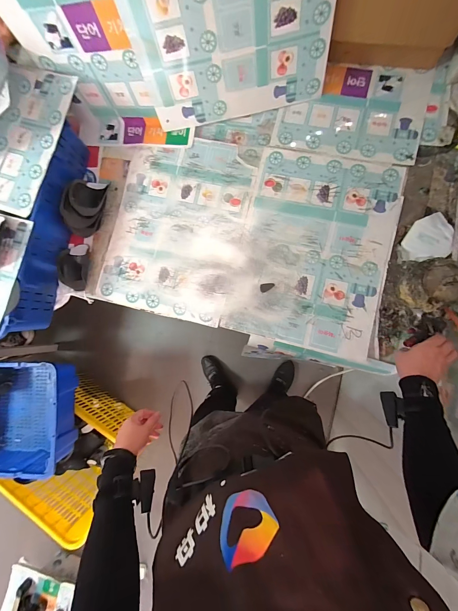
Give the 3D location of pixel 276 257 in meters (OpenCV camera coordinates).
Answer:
(0.132, -0.133, 0.750)

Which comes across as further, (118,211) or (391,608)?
(118,211)

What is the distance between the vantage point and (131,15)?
1.952 ft

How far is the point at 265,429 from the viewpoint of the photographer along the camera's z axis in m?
0.51

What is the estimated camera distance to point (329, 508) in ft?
0.99

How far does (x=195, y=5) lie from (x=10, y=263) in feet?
2.39

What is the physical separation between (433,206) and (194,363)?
4.312 feet

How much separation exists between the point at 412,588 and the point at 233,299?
60.7 cm

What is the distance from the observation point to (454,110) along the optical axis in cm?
72.8

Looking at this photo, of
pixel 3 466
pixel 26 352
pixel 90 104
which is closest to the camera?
pixel 90 104

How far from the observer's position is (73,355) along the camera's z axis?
5.533 feet

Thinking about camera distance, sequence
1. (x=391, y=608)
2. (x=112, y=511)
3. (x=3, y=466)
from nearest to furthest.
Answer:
(x=391, y=608) → (x=112, y=511) → (x=3, y=466)

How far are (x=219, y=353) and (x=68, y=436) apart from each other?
0.82 metres

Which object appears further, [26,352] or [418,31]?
[26,352]

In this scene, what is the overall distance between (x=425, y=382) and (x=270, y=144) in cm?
72.2

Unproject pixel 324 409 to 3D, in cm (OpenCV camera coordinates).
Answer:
(50.2, 54.9, 144.1)

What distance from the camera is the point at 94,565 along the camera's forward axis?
0.40m

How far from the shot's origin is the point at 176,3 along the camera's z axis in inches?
22.86

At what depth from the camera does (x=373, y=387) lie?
3.298ft

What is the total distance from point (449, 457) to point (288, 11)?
954 mm

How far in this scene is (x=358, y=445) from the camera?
3.356 feet

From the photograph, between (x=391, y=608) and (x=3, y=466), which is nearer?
(x=391, y=608)

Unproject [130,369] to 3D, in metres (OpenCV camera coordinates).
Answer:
(-0.585, 0.381, 1.623)
